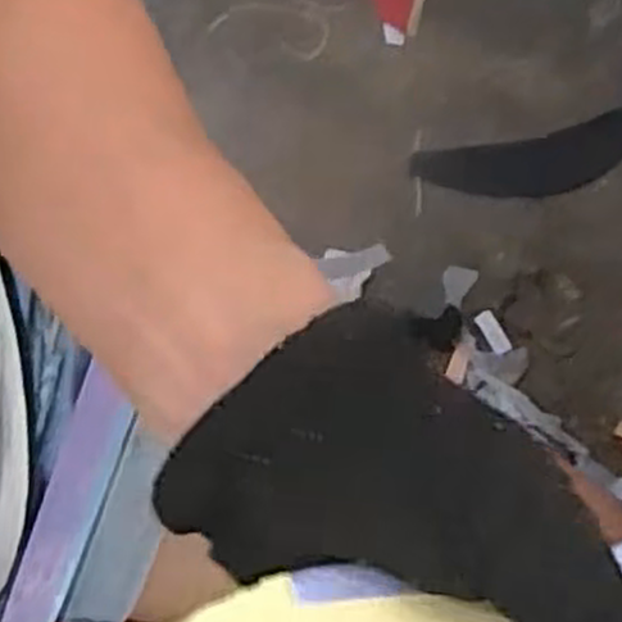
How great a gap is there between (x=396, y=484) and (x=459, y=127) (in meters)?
0.94

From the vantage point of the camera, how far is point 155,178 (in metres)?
0.25

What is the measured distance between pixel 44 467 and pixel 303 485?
225 mm

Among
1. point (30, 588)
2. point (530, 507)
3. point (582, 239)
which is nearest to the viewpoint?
point (530, 507)

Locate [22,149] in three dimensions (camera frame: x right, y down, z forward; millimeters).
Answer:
(-75, -42, 267)

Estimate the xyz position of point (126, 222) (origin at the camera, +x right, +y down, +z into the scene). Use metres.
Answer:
(-0.044, -0.021, 0.246)

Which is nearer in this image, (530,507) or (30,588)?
(530,507)

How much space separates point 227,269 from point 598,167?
92.5cm

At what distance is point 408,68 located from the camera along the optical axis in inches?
43.68

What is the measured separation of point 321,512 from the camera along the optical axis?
0.679ft

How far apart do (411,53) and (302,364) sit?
0.95 m

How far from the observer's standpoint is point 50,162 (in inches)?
10.31

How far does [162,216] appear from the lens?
0.24 metres

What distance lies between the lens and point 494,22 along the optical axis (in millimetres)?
1109

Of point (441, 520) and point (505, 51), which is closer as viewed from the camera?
point (441, 520)

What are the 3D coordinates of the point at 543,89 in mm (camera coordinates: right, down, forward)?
(250, -239, 1101)

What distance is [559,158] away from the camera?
3.591ft

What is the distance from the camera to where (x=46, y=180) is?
26.2 cm

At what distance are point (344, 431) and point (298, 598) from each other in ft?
0.12

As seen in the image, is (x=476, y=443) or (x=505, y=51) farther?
(x=505, y=51)

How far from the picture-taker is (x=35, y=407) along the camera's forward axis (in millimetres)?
405

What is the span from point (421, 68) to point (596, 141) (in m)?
0.20

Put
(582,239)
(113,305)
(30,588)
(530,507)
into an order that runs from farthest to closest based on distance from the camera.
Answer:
(582,239) → (30,588) → (113,305) → (530,507)
